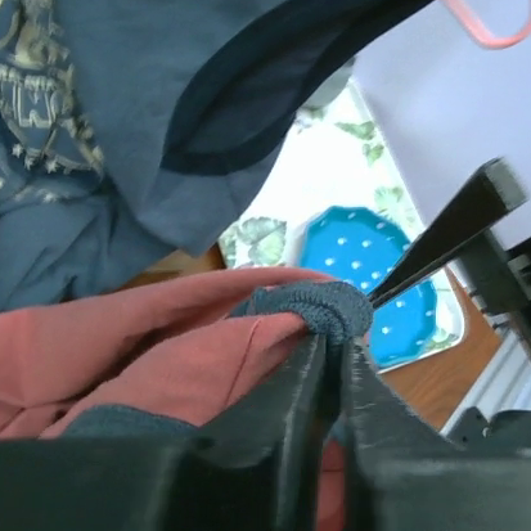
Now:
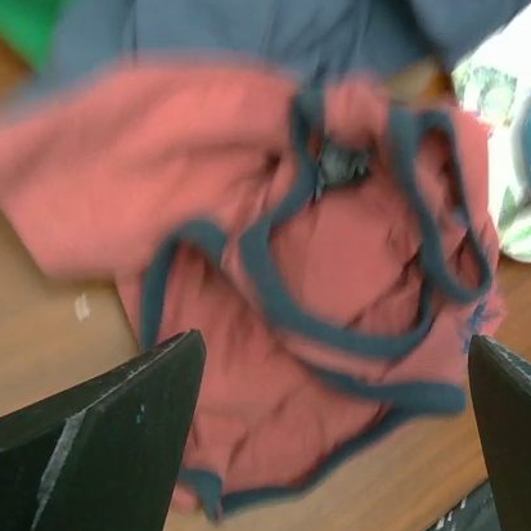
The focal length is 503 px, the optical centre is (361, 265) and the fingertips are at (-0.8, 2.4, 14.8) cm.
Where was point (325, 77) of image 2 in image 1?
[77, 284]
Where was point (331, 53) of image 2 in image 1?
[78, 263]
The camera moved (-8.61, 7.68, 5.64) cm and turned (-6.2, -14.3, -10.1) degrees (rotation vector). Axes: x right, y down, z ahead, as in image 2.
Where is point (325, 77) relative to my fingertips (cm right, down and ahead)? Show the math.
Match in image 1: (77, 284)
Lens distortion: small
Without the rotation = (77, 284) rotated by (6.2, 14.3, 10.1) degrees = (229, 195)
Shift in y = 195 − 77 = 118 px
Pixels from centre = 195 − 265 = -70 px
Depth = (focal length × move down − pixels from centre × move ahead) / shift = (503 × 7.68 − (-70) × 5.64) / 118 = (3863.04 − (-394.8)) / 118 = 4257.84 / 118 = 36.1 cm
Right of the camera = (x − centre x) × depth / focal length = (325 − 361) × 36.1 / 503 = -2.6 cm
Down from the camera = (y − centre y) × depth / focal length = (77 − 265) × 36.1 / 503 = -13.5 cm
Offset = (right, down, depth) − fingertips = (-2.6, -13.5, 36.1) − (-0.8, 2.4, 14.8) = (-1.8, -15.9, 21.3) cm
Between the fingers? no
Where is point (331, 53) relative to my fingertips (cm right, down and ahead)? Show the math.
Match in image 1: (78, 263)
Lens distortion: small
Without the rotation = (78, 263) rotated by (6.2, 14.3, 10.1) degrees = (232, 176)
Shift in y = 176 − 53 = 123 px
Pixels from centre = 176 − 265 = -89 px
Depth = (focal length × move down − pixels from centre × move ahead) / shift = (503 × 7.68 − (-89) × 5.64) / 123 = (3863.04 − (-501.96)) / 123 = 4365 / 123 = 35.5 cm
Right of the camera = (x − centre x) × depth / focal length = (331 − 361) × 35.5 / 503 = -2.1 cm
Down from the camera = (y − centre y) × depth / focal length = (53 − 265) × 35.5 / 503 = -15.0 cm
Offset = (right, down, depth) − fingertips = (-2.1, -15.0, 35.5) − (-0.8, 2.4, 14.8) = (-1.3, -17.4, 20.7) cm
Between the fingers? no
